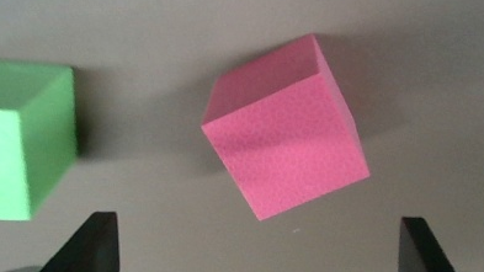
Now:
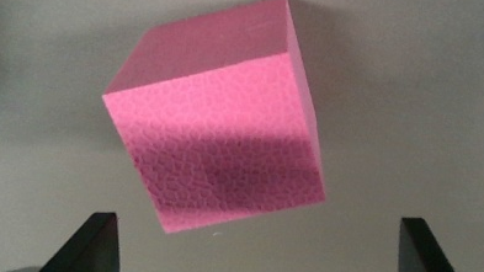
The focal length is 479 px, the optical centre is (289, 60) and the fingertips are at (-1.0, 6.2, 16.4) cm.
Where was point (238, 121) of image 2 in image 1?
[296, 127]
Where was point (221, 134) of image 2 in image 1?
[285, 138]
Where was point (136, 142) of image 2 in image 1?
[228, 155]
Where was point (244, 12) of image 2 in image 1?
[284, 51]
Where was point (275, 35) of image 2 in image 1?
[309, 62]
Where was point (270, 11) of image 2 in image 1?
[303, 47]
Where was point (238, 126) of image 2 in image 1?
[296, 130]
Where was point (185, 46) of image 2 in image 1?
[248, 83]
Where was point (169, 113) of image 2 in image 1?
[248, 130]
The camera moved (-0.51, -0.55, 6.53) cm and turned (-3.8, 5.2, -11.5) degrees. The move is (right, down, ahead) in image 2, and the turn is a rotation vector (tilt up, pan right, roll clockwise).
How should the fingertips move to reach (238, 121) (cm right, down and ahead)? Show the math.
Match in image 1: (296, 127)
Lens distortion: small
Corrected for the turn = (296, 127) rotated by (3.8, -5.2, 11.5) degrees = (243, 91)
Parallax in y = 91 - 121 = -30 px
Pixels from centre = 91 - 60 = 31 px
Depth = (focal length * move down - pixels from centre * move ahead) / parallax = (479 * (-0.55) - 31 * 6.53) / (-30) = (-263.45 - 202.43) / (-30) = -465.88 / (-30) = 15.5 cm
Right of the camera = (x - centre x) * depth / focal length = (238 - 289) * 15.5 / 479 = -1.7 cm
Down from the camera = (y - centre y) * depth / focal length = (121 - 60) * 15.5 / 479 = 2.0 cm
From the fingertips = (right, down, depth) - fingertips = (-1.7, 2.0, 15.5) - (-1.0, 6.2, 16.4) = (-0.7, -4.2, -0.9) cm
If I closed now, would that point be between the fingertips? no
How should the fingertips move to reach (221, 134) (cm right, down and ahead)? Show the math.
Match in image 1: (285, 138)
Lens distortion: small
Corrected for the turn = (285, 138) rotated by (3.8, -5.2, 11.5) degrees = (230, 100)
Parallax in y = 100 - 134 = -34 px
Pixels from centre = 100 - 60 = 40 px
Depth = (focal length * move down - pixels from centre * move ahead) / parallax = (479 * (-0.55) - 40 * 6.53) / (-34) = (-263.45 - 261.2) / (-34) = -524.65 / (-34) = 15.4 cm
Right of the camera = (x - centre x) * depth / focal length = (221 - 289) * 15.4 / 479 = -2.2 cm
Down from the camera = (y - centre y) * depth / focal length = (134 - 60) * 15.4 / 479 = 2.4 cm
From the fingertips = (right, down, depth) - fingertips = (-2.2, 2.4, 15.4) - (-1.0, 6.2, 16.4) = (-1.2, -3.8, -1.0) cm
If I closed now, would that point be between the fingertips? no
